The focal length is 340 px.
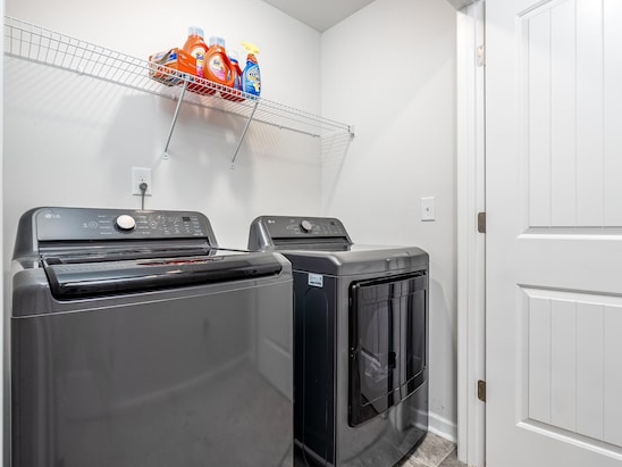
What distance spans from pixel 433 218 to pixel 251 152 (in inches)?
44.0

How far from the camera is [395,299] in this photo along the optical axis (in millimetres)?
1490

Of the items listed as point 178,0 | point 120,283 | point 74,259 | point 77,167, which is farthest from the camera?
point 178,0

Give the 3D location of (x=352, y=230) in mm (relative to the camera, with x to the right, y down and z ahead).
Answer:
(272, -23, 2227)

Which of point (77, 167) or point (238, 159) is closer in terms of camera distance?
point (77, 167)

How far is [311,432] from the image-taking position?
4.50 ft

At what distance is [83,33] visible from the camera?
1509mm

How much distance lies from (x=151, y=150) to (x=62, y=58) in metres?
0.47

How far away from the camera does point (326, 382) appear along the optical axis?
1315 millimetres

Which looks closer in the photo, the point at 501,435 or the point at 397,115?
the point at 501,435

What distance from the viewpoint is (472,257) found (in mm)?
1495

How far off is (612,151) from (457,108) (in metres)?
0.61

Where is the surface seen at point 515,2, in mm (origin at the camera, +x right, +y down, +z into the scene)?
(821, -923, 1339)

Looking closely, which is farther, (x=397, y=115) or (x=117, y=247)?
(x=397, y=115)

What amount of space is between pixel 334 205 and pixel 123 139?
1.29m

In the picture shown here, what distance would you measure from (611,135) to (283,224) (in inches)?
55.7

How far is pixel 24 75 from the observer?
1.39m

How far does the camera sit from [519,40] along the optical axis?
1335 millimetres

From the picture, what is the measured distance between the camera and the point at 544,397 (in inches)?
50.8

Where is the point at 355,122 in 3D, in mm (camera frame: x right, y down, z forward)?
(293, -721, 2213)

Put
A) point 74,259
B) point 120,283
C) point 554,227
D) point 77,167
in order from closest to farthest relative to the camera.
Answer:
1. point 120,283
2. point 74,259
3. point 554,227
4. point 77,167

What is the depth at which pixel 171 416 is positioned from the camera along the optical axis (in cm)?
87

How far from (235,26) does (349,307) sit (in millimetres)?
1733
